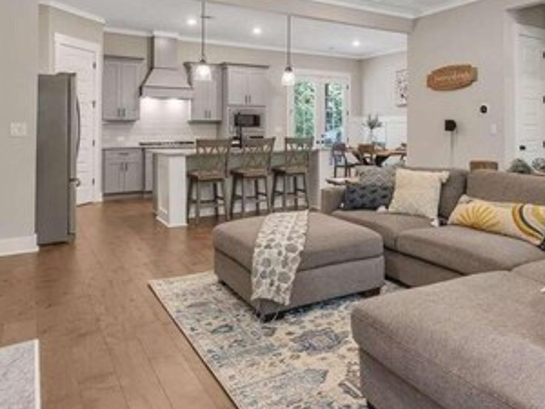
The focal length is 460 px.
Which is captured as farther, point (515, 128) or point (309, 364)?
point (515, 128)

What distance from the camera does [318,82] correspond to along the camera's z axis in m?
9.87

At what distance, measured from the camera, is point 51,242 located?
487 centimetres

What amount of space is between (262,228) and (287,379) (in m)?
1.06

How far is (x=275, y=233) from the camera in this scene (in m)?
2.95

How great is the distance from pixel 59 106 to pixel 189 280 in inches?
92.6

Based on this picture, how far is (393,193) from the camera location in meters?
3.77

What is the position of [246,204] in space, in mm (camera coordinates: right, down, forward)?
(-317, -42, 6420)

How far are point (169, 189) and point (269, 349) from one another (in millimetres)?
3380

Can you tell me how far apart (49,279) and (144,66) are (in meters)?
5.07

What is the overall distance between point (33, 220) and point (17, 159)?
585 millimetres

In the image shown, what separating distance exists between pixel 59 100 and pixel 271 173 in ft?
8.49

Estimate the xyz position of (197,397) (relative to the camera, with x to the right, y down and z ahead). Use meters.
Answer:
(-0.31, 0.82, 2.19)

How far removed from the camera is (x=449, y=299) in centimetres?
185

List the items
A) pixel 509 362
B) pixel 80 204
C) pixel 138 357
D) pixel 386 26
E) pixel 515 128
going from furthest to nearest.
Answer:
pixel 80 204
pixel 386 26
pixel 515 128
pixel 138 357
pixel 509 362

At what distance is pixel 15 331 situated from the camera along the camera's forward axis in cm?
291

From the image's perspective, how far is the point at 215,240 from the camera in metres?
3.41

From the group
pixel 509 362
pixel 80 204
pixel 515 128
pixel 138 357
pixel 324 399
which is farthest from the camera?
pixel 80 204

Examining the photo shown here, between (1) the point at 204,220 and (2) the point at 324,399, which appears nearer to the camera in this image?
(2) the point at 324,399

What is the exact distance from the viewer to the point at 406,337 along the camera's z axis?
5.38 ft

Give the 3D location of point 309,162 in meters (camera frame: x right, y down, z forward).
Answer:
(0.56, -0.62, 6.44)

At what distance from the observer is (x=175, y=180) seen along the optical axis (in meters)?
5.54

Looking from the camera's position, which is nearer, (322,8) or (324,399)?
(324,399)
